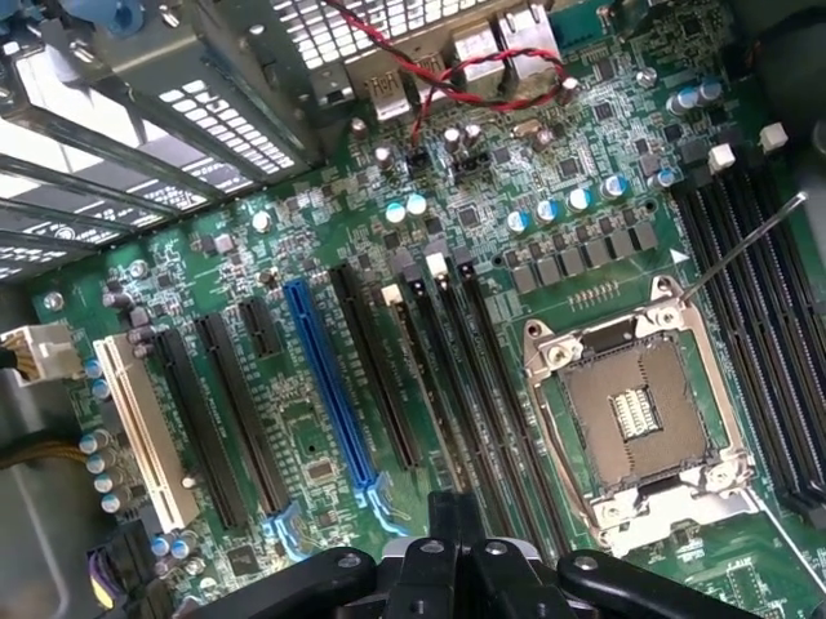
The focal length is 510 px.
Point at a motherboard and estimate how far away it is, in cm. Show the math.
Location: (454, 310)
Opposite edges: (38, 308), (812, 308)
Apparent size = 812 − 38 = 774 px
Physical size ≈ 33.0 cm
Depth = focal length × physical size ÷ apparent size = 510 × 33.0 ÷ 774 = 21.7 cm
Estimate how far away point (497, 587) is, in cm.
8.4
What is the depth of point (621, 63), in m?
0.208
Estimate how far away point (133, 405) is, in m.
0.209
